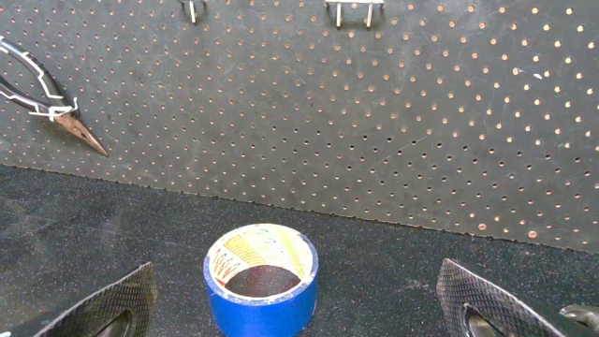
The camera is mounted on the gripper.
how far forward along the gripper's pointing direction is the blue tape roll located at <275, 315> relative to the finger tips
I'd say 0.07m.
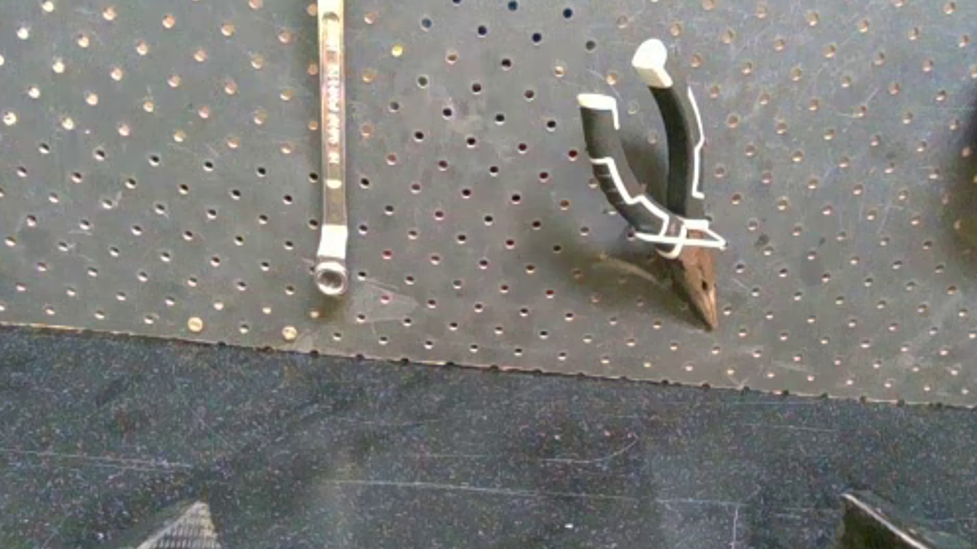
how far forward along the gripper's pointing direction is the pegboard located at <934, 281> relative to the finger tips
I'd say 0.27m.
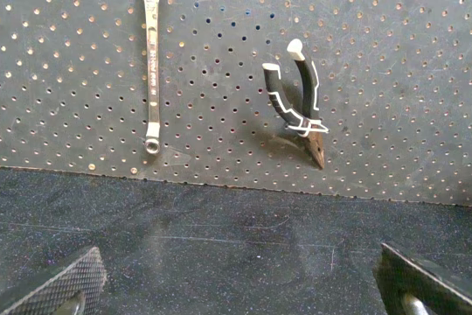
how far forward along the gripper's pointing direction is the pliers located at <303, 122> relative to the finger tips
I'd say 0.22m.
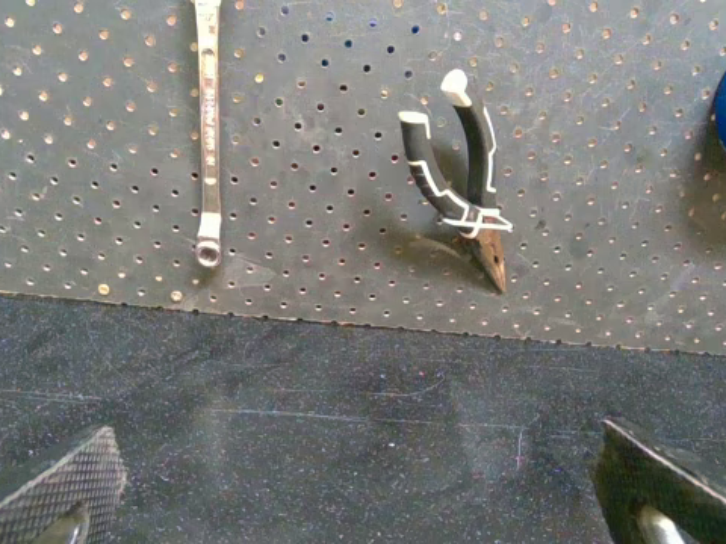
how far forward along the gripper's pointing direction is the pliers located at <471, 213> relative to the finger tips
I'd say 0.22m.
